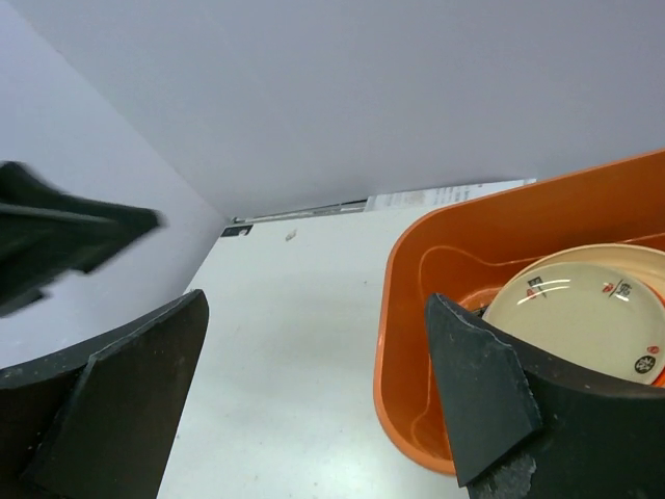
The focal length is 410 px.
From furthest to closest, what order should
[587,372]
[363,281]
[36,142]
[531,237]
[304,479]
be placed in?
1. [36,142]
2. [363,281]
3. [304,479]
4. [531,237]
5. [587,372]

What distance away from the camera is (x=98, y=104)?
865 mm

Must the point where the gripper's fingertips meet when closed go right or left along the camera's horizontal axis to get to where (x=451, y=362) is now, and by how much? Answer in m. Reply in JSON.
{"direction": "right", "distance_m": 0.041}

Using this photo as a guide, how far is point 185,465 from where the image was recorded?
0.636 m

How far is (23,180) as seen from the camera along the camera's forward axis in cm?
29.8

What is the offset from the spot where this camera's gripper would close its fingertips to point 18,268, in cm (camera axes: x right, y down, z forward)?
(-15.9, -1.0, 6.2)

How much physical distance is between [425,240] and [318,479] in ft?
1.075

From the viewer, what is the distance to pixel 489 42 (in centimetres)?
51.7

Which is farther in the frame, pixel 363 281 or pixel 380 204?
pixel 380 204

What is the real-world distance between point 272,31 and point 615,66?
46.8 centimetres

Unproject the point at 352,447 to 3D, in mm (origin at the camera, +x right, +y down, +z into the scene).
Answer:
(25, 243, 513)

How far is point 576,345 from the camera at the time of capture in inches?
14.59

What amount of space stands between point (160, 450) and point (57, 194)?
274mm

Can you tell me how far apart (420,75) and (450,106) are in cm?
6.7

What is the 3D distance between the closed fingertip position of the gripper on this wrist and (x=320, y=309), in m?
0.556

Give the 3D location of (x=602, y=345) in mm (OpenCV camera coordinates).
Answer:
(240, 80, 358)

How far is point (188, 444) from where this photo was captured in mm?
660

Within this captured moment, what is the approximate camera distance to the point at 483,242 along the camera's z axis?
18.82 inches

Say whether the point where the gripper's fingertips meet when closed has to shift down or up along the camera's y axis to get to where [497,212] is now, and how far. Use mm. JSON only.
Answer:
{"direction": "up", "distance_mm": 64}

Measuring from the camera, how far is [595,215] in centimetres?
42.2

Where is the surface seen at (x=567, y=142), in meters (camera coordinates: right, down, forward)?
(0.345, -0.165, 0.591)

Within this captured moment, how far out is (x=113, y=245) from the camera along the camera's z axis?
225 mm

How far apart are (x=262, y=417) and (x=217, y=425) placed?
90 millimetres

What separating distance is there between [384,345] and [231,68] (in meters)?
0.567

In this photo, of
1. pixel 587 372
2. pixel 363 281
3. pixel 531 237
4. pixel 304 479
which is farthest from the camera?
pixel 363 281

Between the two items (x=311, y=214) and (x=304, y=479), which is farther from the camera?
(x=311, y=214)

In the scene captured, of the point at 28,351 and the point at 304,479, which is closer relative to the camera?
the point at 304,479
